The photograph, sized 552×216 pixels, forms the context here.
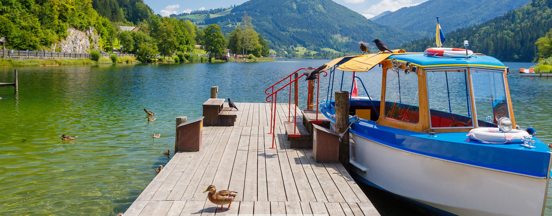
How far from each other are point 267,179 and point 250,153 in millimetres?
1835

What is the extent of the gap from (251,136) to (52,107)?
13.1 m

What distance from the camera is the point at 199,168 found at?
6423 millimetres

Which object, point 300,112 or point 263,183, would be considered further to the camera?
point 300,112

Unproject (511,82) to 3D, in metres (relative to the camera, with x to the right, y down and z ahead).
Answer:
(28.34, -3.10, 40.21)

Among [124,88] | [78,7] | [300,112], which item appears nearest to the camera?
[300,112]

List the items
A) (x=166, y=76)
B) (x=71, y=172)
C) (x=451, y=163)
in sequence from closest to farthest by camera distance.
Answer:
(x=451, y=163), (x=71, y=172), (x=166, y=76)

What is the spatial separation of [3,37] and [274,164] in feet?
188

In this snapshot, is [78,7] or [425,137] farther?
[78,7]

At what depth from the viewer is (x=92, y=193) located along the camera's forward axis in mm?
7014

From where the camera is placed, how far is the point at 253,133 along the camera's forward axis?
9.79 m

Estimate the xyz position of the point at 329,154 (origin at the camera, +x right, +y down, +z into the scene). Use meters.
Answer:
(1.13, 0.99, 7.05)

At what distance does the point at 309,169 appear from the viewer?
21.6 ft

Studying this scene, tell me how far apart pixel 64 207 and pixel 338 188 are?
513cm

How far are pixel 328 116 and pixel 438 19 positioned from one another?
3628 millimetres

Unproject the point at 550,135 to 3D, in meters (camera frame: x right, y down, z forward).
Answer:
(10.70, 1.07, 13.02)

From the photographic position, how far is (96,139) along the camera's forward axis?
11.2 metres

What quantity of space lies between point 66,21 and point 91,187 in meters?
78.0

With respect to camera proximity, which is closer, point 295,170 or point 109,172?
point 295,170

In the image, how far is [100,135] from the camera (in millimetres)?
11773

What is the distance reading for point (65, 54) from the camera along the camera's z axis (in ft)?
198

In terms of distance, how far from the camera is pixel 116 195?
22.8 ft

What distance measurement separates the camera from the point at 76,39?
244ft
